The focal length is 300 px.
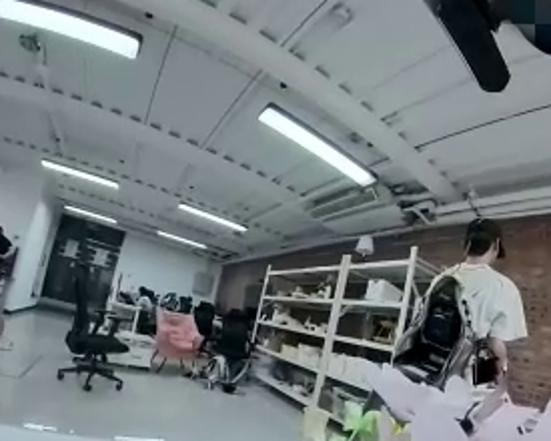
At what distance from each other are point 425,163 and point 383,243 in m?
1.421

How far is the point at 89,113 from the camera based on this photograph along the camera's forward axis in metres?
3.482

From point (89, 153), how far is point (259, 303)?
3733 millimetres

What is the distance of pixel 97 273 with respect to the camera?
550.5cm

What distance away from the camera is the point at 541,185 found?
8.218 ft

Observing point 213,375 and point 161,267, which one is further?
point 161,267

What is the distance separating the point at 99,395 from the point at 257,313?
3021 mm

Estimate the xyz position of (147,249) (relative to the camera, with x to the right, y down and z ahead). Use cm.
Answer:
(-254.8, 49.3, 588.1)

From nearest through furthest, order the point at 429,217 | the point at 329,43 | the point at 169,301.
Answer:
1. the point at 329,43
2. the point at 429,217
3. the point at 169,301

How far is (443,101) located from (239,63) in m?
1.648

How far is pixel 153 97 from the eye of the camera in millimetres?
3187

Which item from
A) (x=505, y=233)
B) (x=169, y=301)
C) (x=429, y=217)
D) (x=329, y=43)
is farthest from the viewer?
(x=169, y=301)

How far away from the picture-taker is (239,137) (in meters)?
3.604

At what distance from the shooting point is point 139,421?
1966 millimetres

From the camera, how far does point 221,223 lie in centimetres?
556.9

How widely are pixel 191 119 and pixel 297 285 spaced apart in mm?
2903

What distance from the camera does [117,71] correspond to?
9.355 ft

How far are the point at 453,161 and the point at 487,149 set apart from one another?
1.255ft

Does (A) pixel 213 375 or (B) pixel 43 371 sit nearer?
(B) pixel 43 371

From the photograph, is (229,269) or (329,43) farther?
(229,269)

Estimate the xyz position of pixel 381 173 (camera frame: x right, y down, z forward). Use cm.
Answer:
(120.8, -57.9, 346.7)

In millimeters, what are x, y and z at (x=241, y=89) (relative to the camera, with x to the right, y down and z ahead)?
(-317, -1216, 2845)

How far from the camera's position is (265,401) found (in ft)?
11.036
